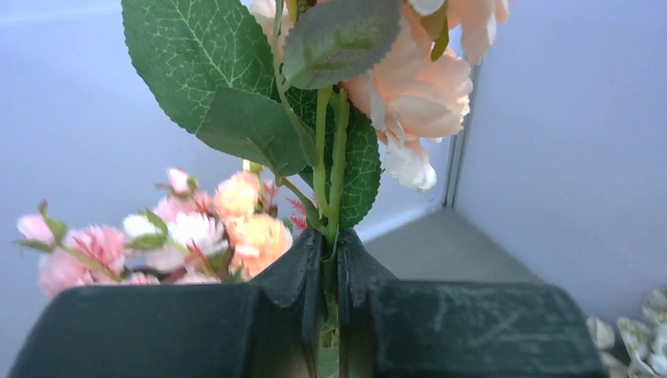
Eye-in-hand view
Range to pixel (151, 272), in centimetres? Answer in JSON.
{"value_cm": 28.7}

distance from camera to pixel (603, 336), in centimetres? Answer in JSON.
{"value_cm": 60.8}

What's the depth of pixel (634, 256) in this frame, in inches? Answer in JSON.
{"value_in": 22.8}

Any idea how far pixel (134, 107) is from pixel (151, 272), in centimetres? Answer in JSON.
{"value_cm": 32.8}

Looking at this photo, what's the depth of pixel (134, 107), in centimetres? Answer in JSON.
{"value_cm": 50.7}

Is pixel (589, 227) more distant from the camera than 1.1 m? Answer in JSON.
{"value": false}

